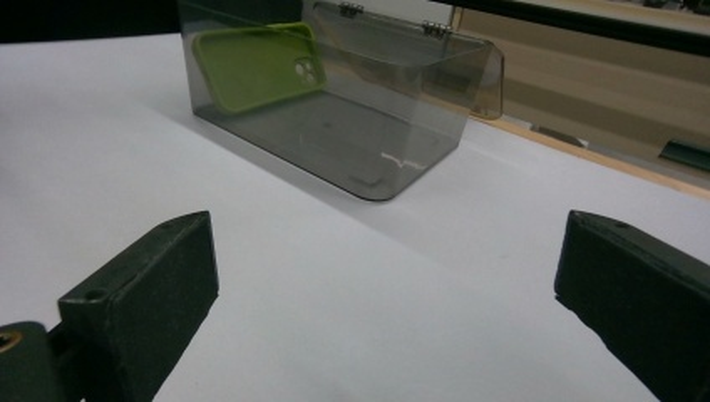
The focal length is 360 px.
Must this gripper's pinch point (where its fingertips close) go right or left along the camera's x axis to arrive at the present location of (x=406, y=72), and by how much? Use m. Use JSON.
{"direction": "right", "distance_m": 0.022}

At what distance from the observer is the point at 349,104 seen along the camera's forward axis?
236mm

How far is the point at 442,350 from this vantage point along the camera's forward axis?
172 millimetres

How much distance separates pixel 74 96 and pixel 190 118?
0.385ft

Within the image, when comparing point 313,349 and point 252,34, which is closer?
point 313,349

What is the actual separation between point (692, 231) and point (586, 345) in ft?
0.626

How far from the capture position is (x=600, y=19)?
2.882ft

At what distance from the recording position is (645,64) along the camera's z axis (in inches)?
43.04

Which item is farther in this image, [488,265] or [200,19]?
[200,19]

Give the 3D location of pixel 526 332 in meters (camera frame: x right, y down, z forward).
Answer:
(0.090, 0.068, 0.187)

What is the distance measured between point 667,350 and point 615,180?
348mm

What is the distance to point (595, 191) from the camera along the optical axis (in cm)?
32.5

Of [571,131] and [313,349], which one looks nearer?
[313,349]

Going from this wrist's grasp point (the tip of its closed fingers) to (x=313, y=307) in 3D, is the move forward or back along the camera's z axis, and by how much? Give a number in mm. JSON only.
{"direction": "forward", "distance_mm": 71}

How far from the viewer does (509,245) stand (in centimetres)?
24.6

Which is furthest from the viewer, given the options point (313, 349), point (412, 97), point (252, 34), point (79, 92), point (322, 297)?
point (79, 92)

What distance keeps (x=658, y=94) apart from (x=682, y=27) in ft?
0.694

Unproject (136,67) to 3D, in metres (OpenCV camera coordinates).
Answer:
(-0.261, -0.161, 0.433)

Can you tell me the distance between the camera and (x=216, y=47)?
0.945ft

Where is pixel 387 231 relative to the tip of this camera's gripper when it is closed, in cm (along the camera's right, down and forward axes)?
(1.3, 1.2, 12.9)

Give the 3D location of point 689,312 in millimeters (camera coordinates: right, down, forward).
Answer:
(59, 19, 63)

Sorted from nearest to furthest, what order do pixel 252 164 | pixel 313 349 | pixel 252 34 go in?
pixel 313 349
pixel 252 34
pixel 252 164

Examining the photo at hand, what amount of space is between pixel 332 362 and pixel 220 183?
0.157 m

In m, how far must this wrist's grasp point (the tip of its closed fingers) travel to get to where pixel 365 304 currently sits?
0.089

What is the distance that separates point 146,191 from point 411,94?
0.184m

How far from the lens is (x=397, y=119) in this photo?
0.228 metres

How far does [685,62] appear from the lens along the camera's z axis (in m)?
1.037
